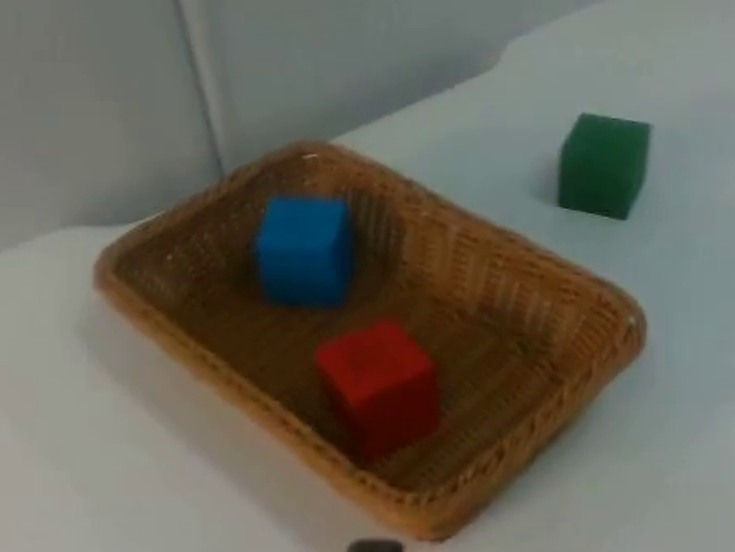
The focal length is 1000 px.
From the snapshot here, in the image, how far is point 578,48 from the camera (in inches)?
34.81

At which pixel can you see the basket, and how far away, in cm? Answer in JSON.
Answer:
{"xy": [401, 496], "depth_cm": 45.8}

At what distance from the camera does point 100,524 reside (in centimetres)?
54.0

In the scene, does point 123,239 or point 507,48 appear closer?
point 123,239

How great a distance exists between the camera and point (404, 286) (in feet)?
2.132

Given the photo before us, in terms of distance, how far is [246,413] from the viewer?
514 millimetres

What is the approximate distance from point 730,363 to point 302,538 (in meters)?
0.272

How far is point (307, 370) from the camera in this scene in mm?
601

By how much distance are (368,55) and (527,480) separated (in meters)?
0.413

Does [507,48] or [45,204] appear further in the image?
[507,48]

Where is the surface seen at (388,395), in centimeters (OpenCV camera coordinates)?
(1.1, 6.2, 51.9)

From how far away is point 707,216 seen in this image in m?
0.698

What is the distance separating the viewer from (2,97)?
67.2cm

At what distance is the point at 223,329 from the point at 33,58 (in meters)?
0.218

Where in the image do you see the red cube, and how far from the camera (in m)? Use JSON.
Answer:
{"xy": [376, 386], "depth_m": 0.517}

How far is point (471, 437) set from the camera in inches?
21.68

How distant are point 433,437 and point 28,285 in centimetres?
31.8

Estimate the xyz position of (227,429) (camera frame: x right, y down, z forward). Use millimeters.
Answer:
(-82, 90, 585)

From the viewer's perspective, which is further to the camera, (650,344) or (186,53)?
(186,53)
